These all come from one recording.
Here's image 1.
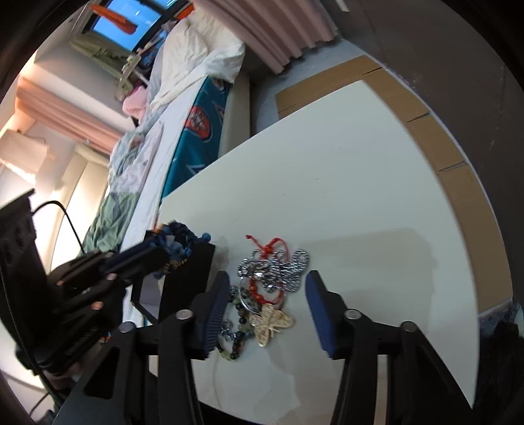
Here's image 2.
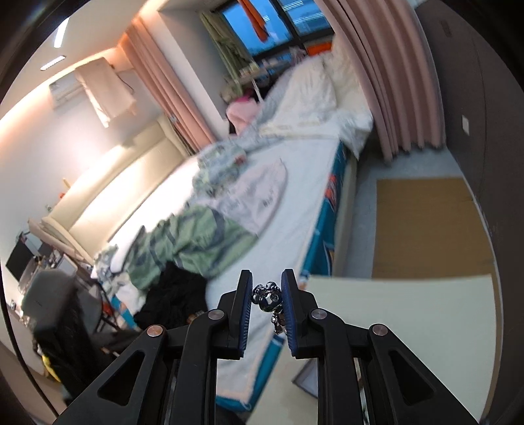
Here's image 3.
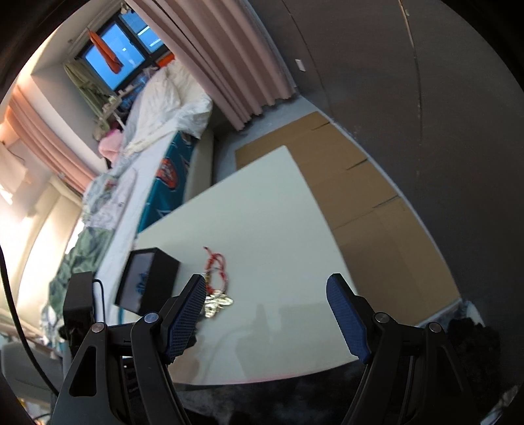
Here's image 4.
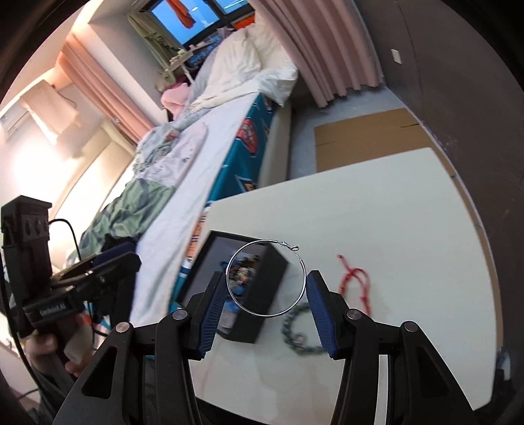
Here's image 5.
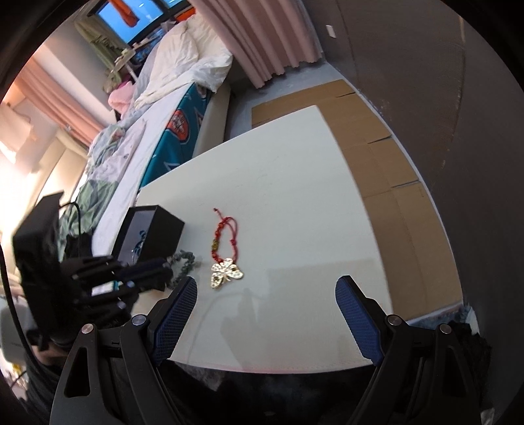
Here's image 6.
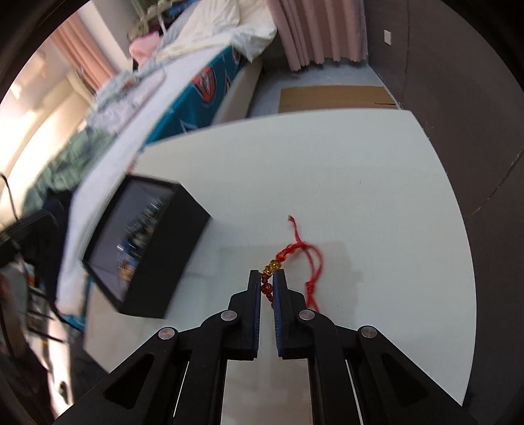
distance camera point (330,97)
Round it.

94 cm.

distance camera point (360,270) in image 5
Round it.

17 cm.

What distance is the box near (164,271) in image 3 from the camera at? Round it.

30 cm.

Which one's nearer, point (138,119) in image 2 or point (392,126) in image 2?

Point (392,126) in image 2.

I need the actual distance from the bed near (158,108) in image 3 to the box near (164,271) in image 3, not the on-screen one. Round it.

154 cm.

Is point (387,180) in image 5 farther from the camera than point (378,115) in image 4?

No.

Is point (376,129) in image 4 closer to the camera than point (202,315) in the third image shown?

No.

